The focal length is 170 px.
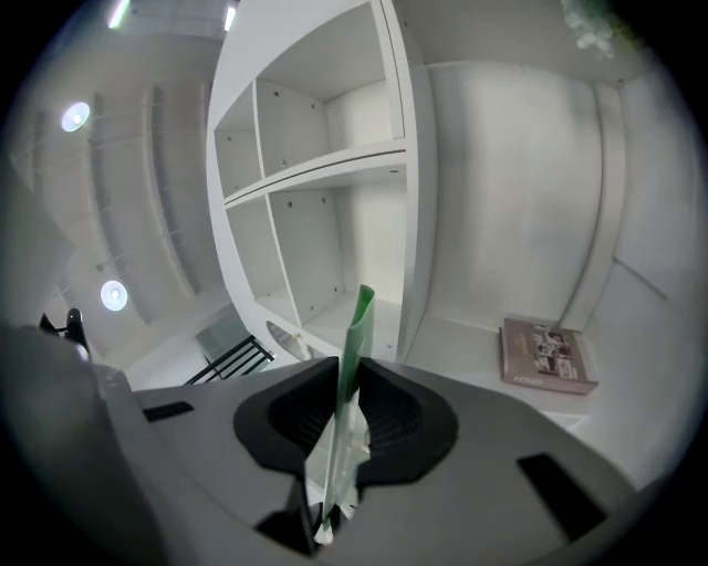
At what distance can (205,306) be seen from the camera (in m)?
2.81

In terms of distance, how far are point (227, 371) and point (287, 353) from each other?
2270 millimetres

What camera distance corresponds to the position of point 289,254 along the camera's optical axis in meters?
0.42

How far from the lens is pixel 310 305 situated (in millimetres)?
523

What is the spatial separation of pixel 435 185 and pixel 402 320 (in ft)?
0.92

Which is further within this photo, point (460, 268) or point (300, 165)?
point (460, 268)

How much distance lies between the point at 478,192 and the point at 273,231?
0.49m

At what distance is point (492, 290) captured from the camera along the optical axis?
0.38 meters

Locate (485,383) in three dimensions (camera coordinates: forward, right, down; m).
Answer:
(0.276, 0.292, 0.228)

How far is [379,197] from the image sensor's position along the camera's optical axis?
0.44 meters

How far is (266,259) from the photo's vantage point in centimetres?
67.2

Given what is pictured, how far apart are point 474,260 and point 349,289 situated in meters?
0.45

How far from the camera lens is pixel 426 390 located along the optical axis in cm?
6.5

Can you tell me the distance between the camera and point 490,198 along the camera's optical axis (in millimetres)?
298

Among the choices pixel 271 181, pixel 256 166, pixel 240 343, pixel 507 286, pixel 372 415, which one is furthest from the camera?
pixel 240 343

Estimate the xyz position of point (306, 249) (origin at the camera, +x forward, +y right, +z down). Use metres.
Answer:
(0.467, -0.131, -0.088)

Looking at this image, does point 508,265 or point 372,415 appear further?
point 508,265
